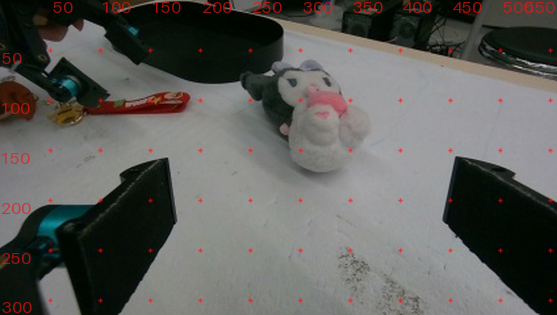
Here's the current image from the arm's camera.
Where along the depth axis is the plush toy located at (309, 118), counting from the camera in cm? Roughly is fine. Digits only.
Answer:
18
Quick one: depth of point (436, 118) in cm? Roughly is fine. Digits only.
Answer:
26
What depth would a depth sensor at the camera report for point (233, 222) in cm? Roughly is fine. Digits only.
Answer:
18
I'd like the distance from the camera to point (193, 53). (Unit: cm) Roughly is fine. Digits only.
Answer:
39
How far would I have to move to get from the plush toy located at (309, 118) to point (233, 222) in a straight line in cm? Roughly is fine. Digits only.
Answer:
8
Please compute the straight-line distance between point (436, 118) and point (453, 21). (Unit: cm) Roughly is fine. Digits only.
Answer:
232
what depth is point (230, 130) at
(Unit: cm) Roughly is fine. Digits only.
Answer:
26
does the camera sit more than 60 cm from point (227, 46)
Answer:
No
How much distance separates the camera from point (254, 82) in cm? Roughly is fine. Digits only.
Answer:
25
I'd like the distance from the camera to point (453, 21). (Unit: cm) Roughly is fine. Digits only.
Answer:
205
